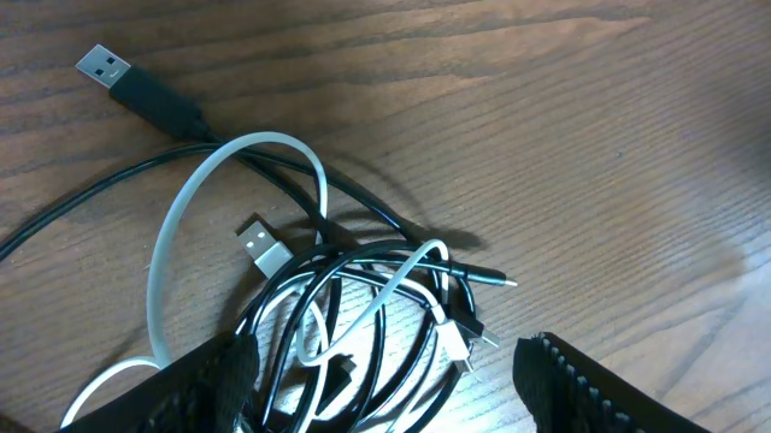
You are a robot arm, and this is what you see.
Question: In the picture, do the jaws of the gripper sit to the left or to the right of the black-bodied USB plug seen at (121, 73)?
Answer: right

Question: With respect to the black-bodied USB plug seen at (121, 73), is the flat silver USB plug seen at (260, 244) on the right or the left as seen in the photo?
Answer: right

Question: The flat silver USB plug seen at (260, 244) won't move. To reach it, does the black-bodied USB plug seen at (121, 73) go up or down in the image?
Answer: down

